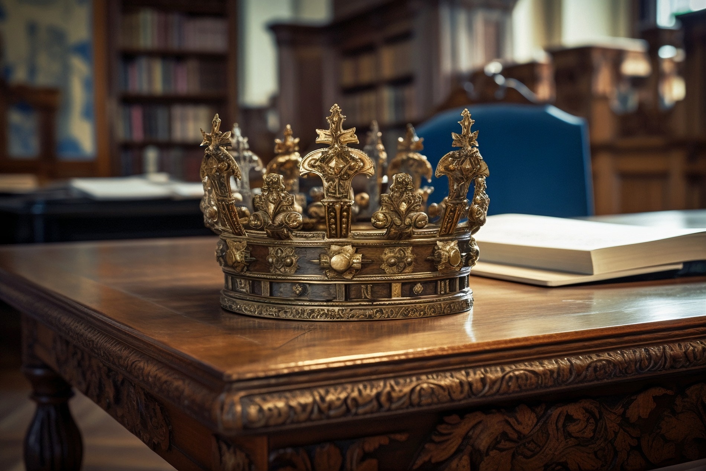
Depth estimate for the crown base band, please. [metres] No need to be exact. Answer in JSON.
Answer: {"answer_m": 0.90}
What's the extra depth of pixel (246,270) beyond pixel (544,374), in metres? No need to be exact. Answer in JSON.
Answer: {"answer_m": 0.13}
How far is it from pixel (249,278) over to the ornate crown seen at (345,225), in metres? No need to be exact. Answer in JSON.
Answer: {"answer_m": 0.09}
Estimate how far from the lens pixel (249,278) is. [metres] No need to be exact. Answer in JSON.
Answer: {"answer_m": 0.93}
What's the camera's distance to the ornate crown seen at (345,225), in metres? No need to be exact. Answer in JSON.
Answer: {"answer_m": 0.90}
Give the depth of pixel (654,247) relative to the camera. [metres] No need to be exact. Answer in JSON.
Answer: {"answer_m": 1.08}
